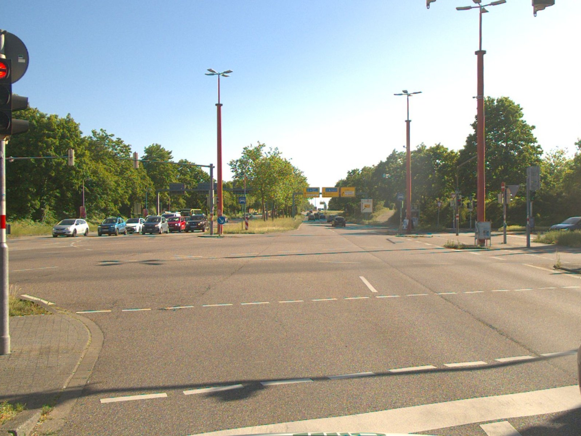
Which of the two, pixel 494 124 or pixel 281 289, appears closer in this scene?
pixel 281 289

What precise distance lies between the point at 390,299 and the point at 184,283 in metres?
4.93

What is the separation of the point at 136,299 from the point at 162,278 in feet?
10.8

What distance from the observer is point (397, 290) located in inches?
492

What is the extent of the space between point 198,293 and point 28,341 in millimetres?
4655

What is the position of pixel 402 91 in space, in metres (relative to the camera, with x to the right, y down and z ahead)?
(10.34, -11.10, 53.68)

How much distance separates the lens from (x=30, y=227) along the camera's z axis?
2536 inches

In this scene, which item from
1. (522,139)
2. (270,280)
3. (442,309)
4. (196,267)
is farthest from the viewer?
(522,139)

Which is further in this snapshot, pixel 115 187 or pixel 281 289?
pixel 115 187

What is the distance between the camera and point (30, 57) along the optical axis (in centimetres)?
689

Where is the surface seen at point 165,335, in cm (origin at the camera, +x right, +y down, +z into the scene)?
(-166, 149, 784)

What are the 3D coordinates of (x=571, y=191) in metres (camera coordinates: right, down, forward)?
(33.46, -3.00, 68.88)

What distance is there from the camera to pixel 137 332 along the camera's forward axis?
8.00 m

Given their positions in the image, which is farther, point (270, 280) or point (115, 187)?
point (115, 187)

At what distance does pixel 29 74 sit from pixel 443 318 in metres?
6.64

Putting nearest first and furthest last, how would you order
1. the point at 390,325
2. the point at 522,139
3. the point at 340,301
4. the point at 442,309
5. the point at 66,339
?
the point at 66,339, the point at 390,325, the point at 442,309, the point at 340,301, the point at 522,139

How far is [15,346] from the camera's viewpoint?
713 centimetres

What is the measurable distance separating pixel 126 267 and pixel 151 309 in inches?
310

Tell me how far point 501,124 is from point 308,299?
2321 inches

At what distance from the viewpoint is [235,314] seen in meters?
9.78

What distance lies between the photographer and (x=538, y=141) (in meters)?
65.5

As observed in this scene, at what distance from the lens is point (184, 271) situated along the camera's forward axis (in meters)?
16.6

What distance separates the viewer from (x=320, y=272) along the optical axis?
1629cm
